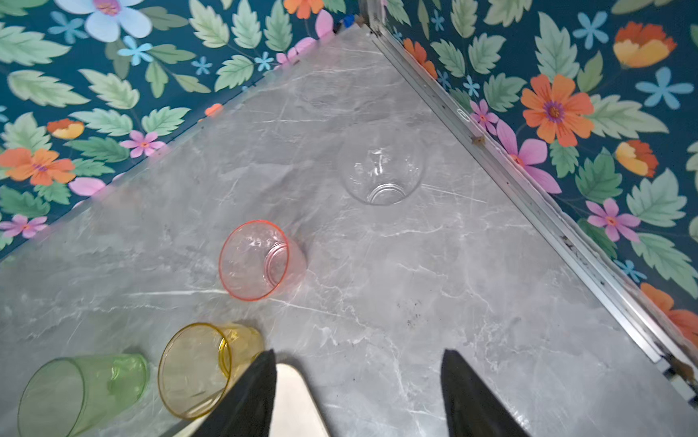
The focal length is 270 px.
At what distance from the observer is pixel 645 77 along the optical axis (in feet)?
0.709

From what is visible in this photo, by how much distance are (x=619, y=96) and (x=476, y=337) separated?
0.271 m

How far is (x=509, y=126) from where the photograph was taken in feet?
1.272

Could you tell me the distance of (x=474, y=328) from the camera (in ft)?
1.068

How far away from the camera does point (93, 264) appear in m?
0.453

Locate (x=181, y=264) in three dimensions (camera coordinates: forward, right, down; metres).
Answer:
(0.424, -0.257, 0.065)

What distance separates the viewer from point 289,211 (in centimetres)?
41.1

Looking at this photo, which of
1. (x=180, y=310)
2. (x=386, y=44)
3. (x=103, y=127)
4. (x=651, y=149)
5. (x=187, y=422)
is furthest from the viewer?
(x=386, y=44)

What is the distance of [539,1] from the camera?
25.6 cm

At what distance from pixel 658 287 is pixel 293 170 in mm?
494

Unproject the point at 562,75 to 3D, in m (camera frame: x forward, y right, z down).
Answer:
(0.277, 0.227, -0.142)

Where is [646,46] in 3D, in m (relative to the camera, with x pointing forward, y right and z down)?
(0.205, 0.237, -0.129)

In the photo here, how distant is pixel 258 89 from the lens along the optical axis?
0.481 m

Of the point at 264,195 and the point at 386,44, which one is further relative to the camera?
the point at 386,44

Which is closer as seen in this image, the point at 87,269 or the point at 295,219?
the point at 295,219

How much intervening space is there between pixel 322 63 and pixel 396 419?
1.659 ft

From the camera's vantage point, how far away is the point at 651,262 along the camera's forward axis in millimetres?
308

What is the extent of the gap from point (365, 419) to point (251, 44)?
0.545 m

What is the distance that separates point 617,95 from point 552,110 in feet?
0.229

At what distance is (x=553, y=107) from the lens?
1.010ft

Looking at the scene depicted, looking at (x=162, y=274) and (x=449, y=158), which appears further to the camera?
(x=162, y=274)

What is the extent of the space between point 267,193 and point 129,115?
0.256 meters

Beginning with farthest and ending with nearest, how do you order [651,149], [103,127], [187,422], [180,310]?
1. [103,127]
2. [180,310]
3. [187,422]
4. [651,149]
